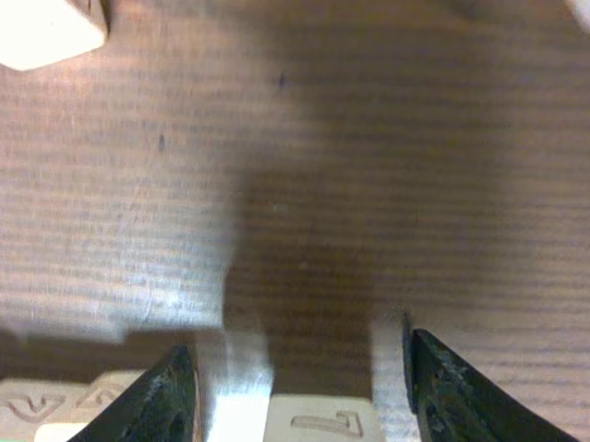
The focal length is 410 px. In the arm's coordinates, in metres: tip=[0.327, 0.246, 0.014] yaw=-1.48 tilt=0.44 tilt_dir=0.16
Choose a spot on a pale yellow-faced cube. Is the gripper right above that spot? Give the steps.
Pale yellow-faced cube: at (28, 33)
Going straight down, the gripper lands at: (291, 346)
Error right in the image ~ -0.065 m
Error up in the image ~ 0.082 m
Image right, in the arm's axes = (cos(yaw), sin(yaw)) = (cos(-1.48), sin(-1.48)) = (0.091, -0.996)
Image up, in the arm's axes = (-sin(yaw), cos(yaw)) = (0.996, 0.091)
Move = error right * image right + error up * image up = -0.065 * (0.091, -0.996) + 0.082 * (0.996, 0.091) = (0.076, 0.072) m
New position = tip + move = (0.327, 0.246) + (0.076, 0.072) = (0.403, 0.318) m
Length of the move = sqrt(0.076**2 + 0.072**2) = 0.105 m
Lined up (within 0.02 m)? 0.105 >= 0.02, so no
